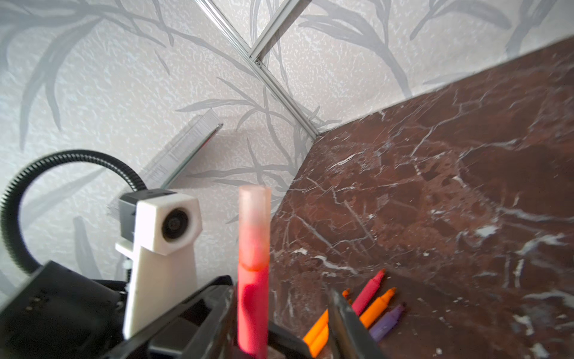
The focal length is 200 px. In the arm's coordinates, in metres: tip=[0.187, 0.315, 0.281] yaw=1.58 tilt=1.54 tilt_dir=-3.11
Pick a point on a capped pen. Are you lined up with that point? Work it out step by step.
Capped pen: at (253, 310)
Where the gripper would land, going straight down: (277, 296)
Offset right in the picture: about -0.014 m
Offset up in the picture: about -0.002 m
Picture right, in the arm's axes = (cos(yaw), sin(yaw)) = (cos(1.58), sin(1.58)) = (-0.009, 1.000)
Picture up, in the arm's axes = (-sin(yaw), cos(yaw)) = (-1.000, -0.009)
Move = offset right * picture right + offset up * picture up = -0.014 * (-0.009, 1.000) + (-0.002) * (-1.000, -0.009) = (0.002, -0.014) m
New position = tip + move = (0.187, 0.315) + (0.002, -0.014) = (0.189, 0.301) m
Length of the move = sqrt(0.002^2 + (-0.014)^2) = 0.014 m
Lined up (within 0.02 m)? 0.014 < 0.02, so yes
